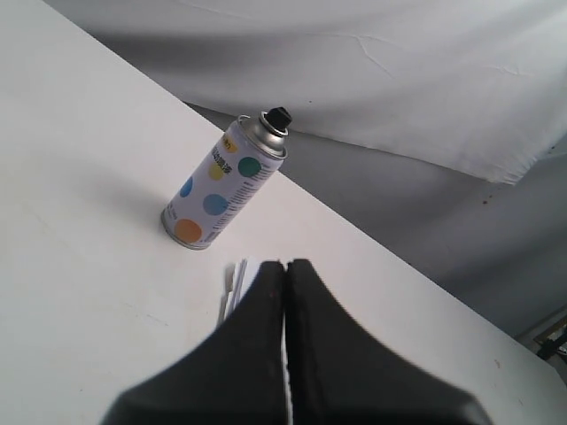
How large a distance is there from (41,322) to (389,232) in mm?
949

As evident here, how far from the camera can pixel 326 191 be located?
1.061 metres

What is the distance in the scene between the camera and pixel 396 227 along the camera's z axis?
1.118 metres

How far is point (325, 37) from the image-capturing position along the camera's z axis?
2.876 feet

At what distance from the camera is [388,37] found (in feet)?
2.888

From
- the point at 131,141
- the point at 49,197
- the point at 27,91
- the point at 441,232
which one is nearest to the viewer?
the point at 49,197

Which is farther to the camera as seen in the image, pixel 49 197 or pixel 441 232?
pixel 441 232

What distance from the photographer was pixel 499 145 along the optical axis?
0.996 m

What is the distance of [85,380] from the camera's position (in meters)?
0.272

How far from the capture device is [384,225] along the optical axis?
111.5 cm

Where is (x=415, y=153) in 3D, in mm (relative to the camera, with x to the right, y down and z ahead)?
(308, -91, 1007)

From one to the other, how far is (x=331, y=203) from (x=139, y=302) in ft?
2.546

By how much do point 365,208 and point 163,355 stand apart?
82.4 centimetres

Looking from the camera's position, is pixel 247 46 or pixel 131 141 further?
pixel 247 46

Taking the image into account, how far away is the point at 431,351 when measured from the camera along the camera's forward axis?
2.012 ft

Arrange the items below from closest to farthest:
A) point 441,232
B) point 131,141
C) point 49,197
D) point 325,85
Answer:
point 49,197 → point 131,141 → point 325,85 → point 441,232

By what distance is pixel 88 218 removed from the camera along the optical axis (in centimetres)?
37.1

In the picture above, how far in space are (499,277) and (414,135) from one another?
1.659 ft

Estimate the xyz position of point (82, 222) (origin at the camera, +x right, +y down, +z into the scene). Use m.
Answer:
(-0.165, 0.025, 0.363)

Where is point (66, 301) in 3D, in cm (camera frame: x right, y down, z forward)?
(-14.8, 7.4, 30.2)

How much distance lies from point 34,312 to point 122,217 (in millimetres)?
129

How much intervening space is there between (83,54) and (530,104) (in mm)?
875
